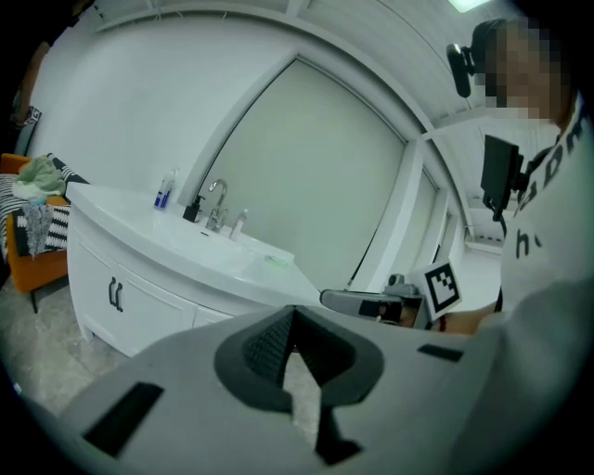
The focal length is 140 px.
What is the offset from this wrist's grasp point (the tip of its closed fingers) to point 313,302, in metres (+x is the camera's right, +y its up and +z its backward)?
(0.048, -0.147, -0.294)

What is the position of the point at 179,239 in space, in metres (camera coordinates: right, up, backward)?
(-0.381, -0.007, -0.386)

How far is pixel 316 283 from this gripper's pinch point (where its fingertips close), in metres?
1.232

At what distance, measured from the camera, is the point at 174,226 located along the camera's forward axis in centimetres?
46.7

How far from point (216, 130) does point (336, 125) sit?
99.5 centimetres

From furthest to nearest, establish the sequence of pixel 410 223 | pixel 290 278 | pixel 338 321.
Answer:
pixel 410 223 > pixel 290 278 > pixel 338 321

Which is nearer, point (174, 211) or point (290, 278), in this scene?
point (290, 278)

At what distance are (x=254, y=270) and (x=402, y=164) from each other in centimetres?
189.9

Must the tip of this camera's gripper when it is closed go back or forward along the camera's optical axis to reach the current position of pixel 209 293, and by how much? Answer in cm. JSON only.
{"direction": "forward", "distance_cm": 23.1}

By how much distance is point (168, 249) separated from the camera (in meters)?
0.268

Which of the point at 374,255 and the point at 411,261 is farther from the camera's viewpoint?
the point at 411,261

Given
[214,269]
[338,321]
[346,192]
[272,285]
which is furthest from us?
[346,192]

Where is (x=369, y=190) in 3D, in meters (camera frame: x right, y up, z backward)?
(0.740, 0.468, -1.250)

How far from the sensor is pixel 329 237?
1.209 m

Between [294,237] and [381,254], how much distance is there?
0.853 metres

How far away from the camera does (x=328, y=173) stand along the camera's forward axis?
1.095 metres

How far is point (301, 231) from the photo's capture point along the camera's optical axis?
112.2cm

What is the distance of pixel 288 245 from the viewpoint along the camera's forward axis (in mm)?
1112

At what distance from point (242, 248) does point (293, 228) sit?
0.508 m

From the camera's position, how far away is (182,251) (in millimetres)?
295

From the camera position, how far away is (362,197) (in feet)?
4.054

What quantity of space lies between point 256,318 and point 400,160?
2.041 meters

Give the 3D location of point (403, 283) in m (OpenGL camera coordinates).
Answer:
(0.161, -0.068, -0.173)

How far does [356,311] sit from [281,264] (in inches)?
21.79

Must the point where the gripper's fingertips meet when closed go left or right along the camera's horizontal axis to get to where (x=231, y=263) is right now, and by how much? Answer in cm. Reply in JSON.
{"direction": "left", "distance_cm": 21.1}

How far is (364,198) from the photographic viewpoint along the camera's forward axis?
4.092ft

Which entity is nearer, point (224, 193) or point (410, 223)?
point (224, 193)
